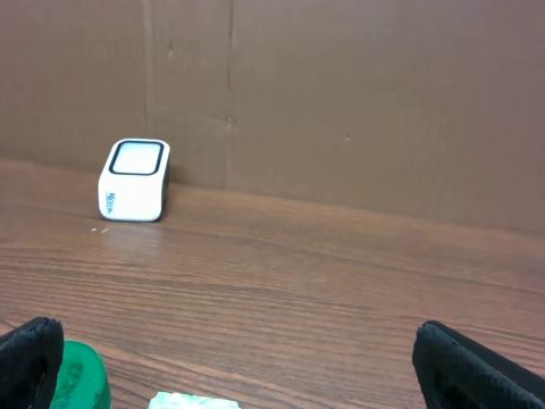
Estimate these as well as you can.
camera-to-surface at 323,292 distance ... 0.419 m
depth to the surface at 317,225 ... 0.563 m
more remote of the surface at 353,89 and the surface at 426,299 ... The surface at 353,89
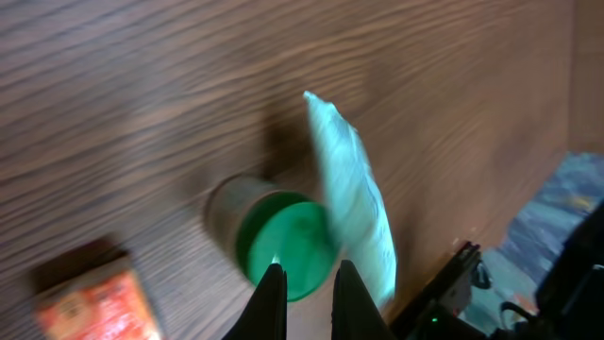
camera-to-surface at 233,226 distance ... 0.190 m
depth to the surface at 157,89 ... 0.200 m
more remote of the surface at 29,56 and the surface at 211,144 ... The surface at 211,144
